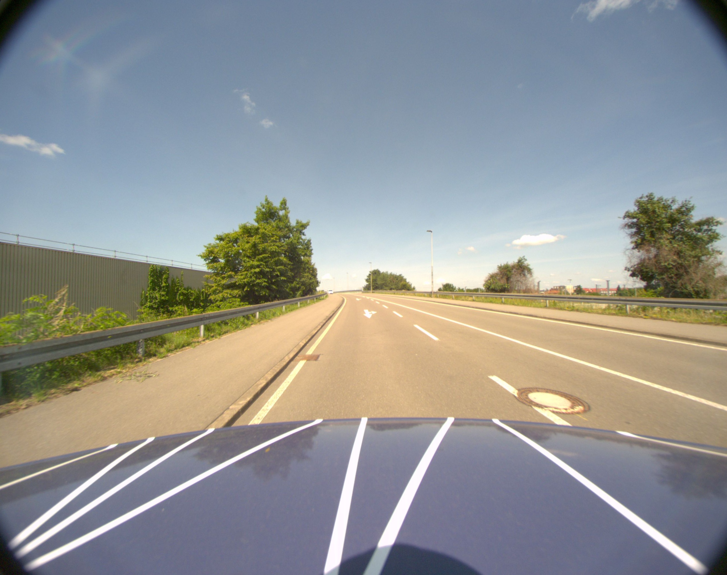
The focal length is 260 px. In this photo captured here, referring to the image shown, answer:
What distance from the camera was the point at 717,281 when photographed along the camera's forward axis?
9.86m

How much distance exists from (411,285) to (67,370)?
5521 cm

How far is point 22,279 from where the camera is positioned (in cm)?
1809

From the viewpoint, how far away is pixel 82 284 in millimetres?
21536

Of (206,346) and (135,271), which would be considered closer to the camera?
(206,346)

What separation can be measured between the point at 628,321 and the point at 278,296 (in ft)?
62.6

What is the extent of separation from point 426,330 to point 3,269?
27922mm

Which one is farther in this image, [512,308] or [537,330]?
[512,308]

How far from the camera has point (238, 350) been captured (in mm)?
6594

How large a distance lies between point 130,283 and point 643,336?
119 feet

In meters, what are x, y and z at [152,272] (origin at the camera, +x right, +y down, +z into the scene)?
(-23.09, -1.92, 27.79)

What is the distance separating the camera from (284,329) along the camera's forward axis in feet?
32.1

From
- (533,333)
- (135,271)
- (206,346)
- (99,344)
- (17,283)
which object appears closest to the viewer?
(99,344)

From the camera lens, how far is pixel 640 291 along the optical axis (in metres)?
12.4

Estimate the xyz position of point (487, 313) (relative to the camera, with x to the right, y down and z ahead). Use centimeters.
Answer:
(686, 130, 1427)

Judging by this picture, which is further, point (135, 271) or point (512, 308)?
point (135, 271)

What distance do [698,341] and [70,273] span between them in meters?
35.3

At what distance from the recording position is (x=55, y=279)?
19.9 meters

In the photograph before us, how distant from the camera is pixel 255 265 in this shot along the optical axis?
16594 millimetres

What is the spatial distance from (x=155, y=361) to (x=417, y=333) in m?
7.27

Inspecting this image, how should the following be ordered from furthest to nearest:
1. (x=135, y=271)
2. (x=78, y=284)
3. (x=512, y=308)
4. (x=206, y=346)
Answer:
(x=135, y=271) → (x=78, y=284) → (x=512, y=308) → (x=206, y=346)

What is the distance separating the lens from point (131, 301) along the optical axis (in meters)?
25.5

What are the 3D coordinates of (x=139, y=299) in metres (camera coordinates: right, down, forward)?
(-23.30, 0.96, 26.41)
